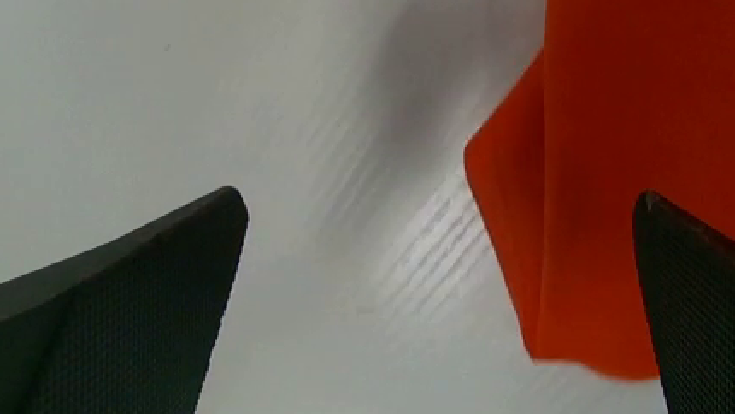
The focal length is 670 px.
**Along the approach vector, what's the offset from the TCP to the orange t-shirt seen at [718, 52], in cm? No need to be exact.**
It's 3 cm.

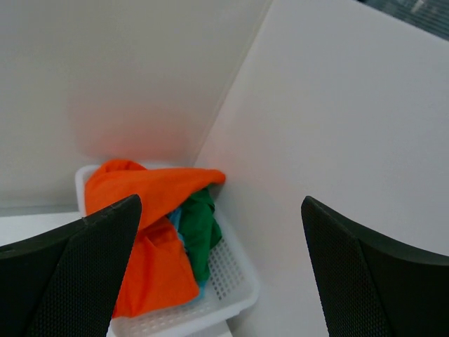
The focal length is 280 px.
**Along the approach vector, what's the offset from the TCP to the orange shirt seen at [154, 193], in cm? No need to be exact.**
It's 19 cm.

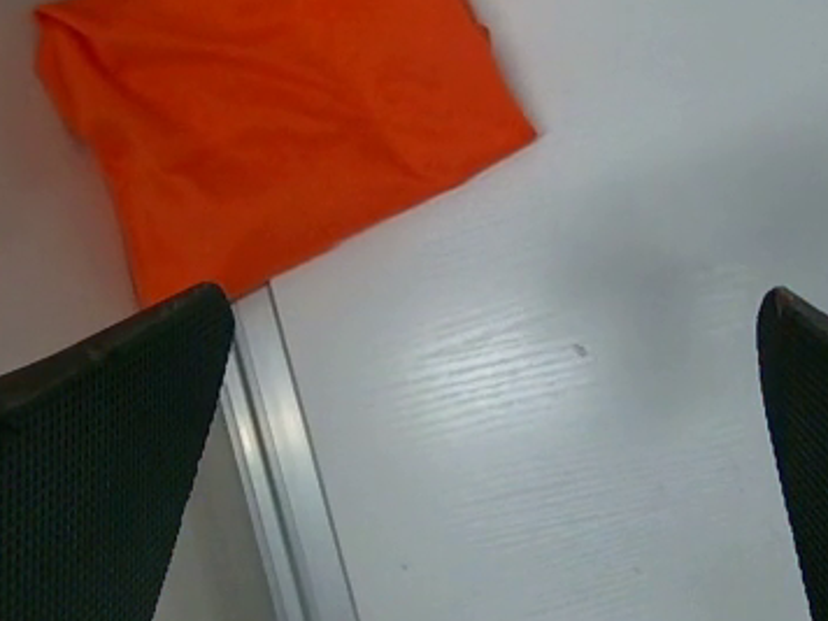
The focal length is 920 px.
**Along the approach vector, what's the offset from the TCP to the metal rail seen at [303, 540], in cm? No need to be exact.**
It's 9 cm.

